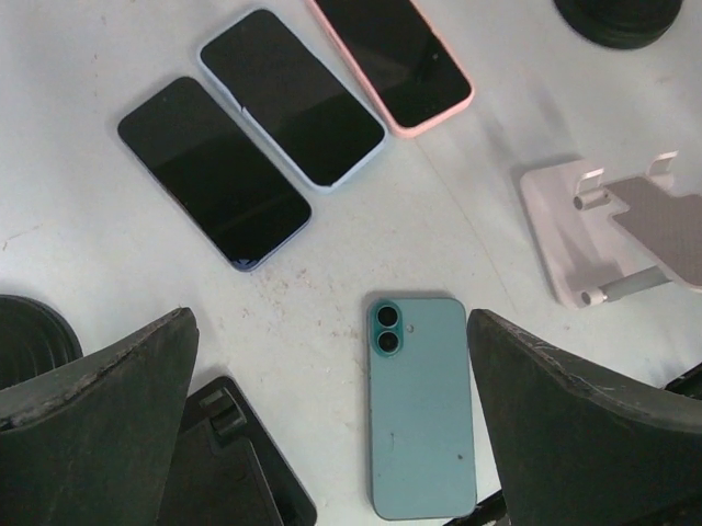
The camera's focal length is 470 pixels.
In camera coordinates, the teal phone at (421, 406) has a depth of 32.2 cm.
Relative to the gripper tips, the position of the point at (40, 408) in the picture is lower.
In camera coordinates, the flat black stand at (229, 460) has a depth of 23.5 cm.
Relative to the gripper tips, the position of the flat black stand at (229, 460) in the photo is lower.
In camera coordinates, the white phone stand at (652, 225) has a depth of 26.7 cm.
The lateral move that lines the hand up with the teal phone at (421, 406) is 6.1 cm to the right.
